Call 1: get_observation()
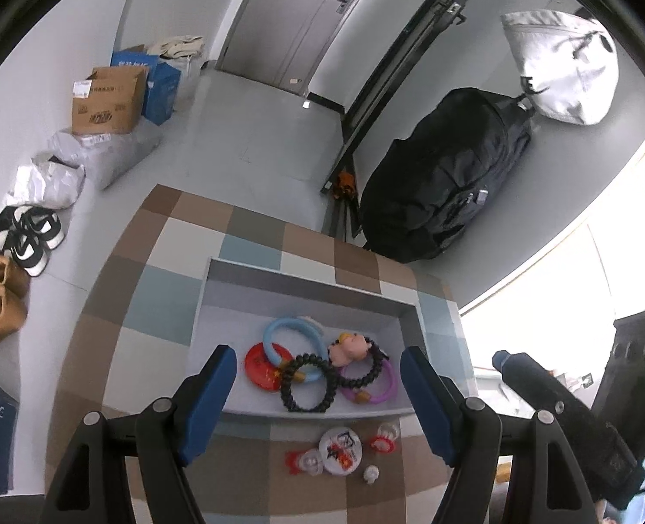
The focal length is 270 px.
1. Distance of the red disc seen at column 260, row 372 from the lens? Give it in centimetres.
18.4 cm
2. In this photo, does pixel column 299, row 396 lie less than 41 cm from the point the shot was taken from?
Yep
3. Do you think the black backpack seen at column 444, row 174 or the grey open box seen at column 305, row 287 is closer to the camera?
The grey open box
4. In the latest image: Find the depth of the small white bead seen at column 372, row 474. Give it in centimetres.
16.2 cm
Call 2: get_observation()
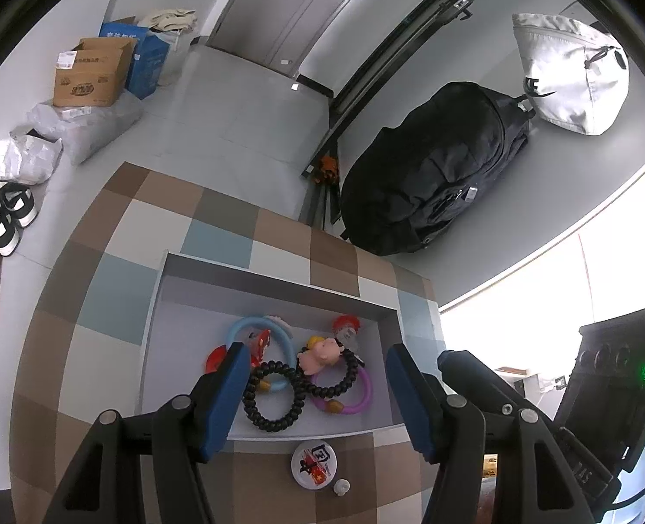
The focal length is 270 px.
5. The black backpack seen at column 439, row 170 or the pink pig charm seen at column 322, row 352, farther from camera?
The black backpack
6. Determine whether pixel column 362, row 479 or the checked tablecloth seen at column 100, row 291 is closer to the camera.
The checked tablecloth seen at column 100, row 291
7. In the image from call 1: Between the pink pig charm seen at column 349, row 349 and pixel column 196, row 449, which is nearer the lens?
Pixel column 196, row 449
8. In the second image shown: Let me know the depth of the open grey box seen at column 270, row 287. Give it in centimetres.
17.0 cm
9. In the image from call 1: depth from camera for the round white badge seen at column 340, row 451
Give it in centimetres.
17.0 cm
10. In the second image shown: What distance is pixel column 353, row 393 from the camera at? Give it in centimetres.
20.3 cm
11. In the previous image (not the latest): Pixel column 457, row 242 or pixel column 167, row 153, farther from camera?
Pixel column 167, row 153
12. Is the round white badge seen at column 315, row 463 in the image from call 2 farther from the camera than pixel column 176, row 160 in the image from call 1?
Nope
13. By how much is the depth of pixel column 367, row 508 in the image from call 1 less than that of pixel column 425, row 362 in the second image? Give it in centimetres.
14.0 cm
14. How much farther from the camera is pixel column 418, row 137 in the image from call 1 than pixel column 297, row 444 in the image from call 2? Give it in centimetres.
33.5 cm
